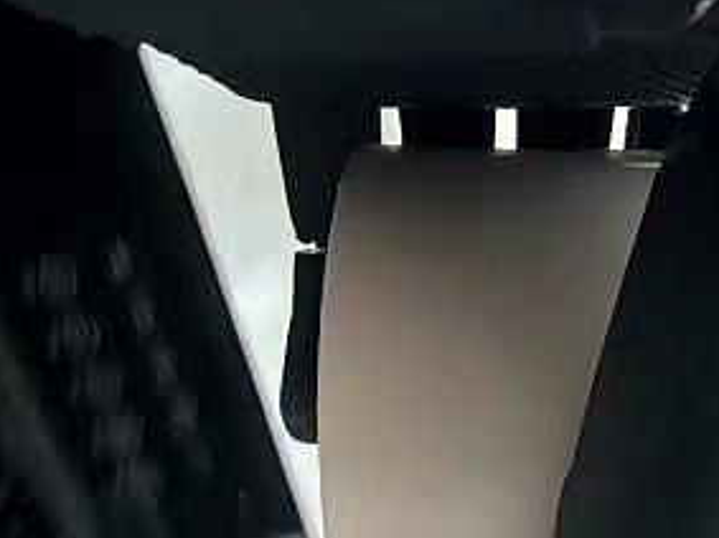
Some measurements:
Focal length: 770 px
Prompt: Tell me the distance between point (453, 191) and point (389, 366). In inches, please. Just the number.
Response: 1

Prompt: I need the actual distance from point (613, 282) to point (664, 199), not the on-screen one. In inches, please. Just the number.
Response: 1

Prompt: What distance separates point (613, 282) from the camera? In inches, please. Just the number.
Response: 4

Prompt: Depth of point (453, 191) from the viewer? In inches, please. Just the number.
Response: 4

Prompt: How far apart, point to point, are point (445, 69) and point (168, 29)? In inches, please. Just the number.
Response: 1

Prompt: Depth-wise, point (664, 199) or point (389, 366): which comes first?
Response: point (664, 199)

